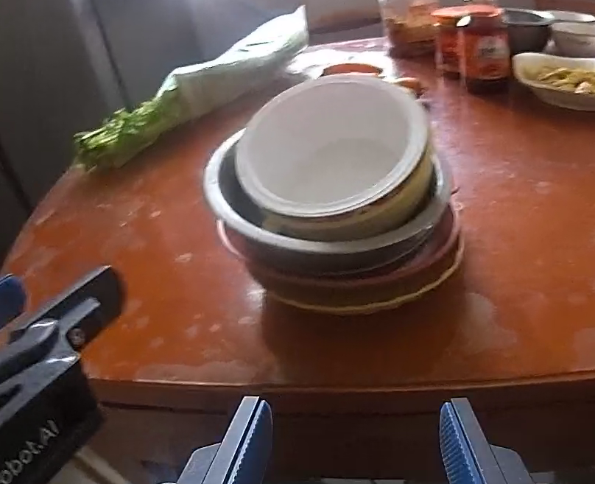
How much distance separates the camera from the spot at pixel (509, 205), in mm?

326mm

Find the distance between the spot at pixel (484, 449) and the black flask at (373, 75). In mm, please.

black flask not visible

